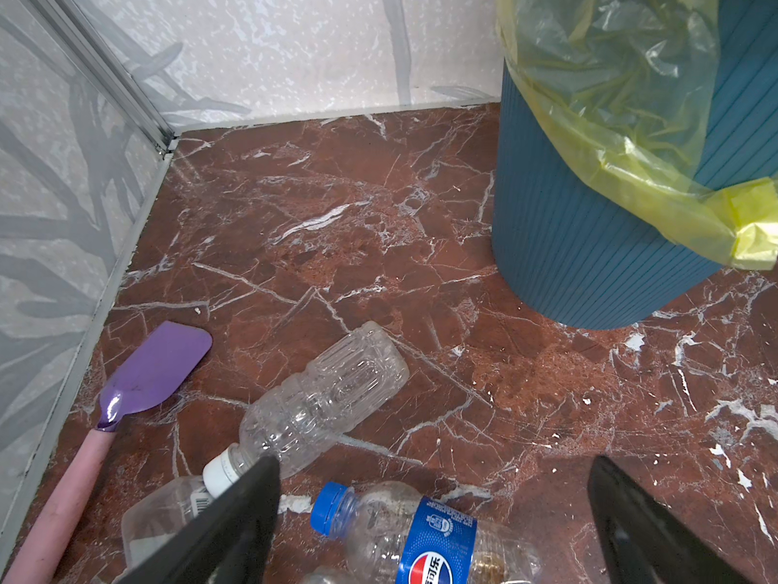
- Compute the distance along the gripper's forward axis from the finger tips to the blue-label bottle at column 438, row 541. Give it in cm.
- Roughly 5.4 centimeters
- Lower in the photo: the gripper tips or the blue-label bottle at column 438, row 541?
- The blue-label bottle at column 438, row 541
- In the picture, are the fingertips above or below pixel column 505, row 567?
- Above
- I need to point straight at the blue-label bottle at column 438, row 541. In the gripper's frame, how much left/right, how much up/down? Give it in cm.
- Right: 0.3 centimeters and down: 13.7 centimeters
